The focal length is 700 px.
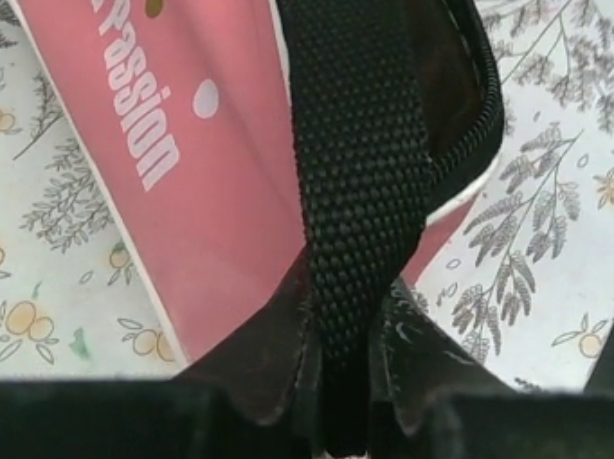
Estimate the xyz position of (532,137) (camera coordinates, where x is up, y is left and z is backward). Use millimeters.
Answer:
(38, -94, -286)

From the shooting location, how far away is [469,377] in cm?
8.3

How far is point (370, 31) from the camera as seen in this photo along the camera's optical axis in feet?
0.39

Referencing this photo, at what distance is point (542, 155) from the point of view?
28.2 centimetres

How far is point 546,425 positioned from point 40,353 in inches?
10.55

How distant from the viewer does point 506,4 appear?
31.1cm

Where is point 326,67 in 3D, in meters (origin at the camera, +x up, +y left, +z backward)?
(0.027, -0.003, -0.116)

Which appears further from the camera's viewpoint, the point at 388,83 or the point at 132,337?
the point at 132,337

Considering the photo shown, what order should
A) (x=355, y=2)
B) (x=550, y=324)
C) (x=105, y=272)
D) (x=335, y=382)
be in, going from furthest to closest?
1. (x=105, y=272)
2. (x=550, y=324)
3. (x=355, y=2)
4. (x=335, y=382)

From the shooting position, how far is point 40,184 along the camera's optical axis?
0.990ft

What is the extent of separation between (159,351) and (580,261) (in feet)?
0.54

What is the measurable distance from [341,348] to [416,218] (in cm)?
2.4

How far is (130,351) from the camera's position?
0.27m

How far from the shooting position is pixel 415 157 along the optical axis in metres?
0.11

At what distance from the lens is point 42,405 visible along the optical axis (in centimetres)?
3.6

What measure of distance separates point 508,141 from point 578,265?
59 millimetres

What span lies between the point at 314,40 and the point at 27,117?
0.23m

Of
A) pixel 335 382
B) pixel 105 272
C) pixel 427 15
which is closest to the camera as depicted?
pixel 335 382

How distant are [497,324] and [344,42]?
0.17m

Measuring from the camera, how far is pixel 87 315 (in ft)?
0.92

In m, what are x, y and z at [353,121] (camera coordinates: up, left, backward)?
(0.017, -0.008, -0.111)

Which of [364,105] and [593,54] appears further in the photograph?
[593,54]

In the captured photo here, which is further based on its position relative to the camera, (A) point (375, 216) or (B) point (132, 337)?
(B) point (132, 337)
